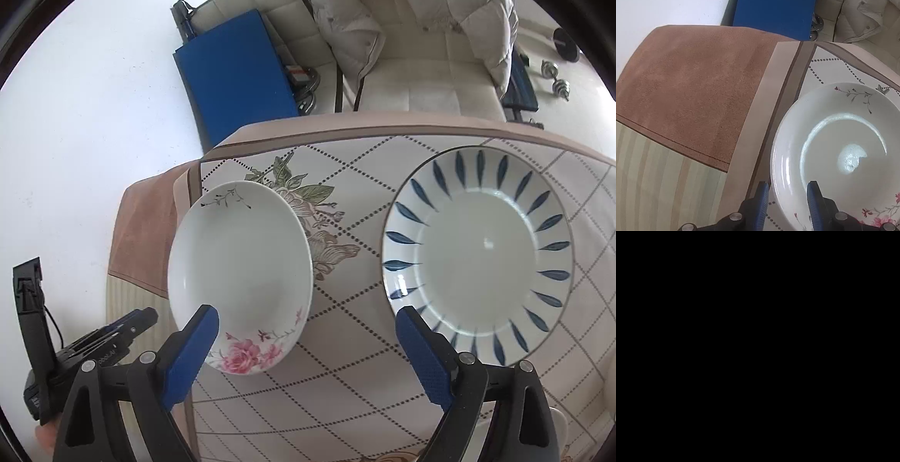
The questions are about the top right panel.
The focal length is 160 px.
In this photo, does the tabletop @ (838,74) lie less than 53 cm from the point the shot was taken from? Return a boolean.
true
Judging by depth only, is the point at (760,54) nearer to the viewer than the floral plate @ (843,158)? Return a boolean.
false
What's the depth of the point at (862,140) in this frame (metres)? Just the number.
0.182
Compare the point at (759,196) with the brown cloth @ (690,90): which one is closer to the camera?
point at (759,196)
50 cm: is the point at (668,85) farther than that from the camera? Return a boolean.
false
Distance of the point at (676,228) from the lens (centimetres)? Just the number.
16.5
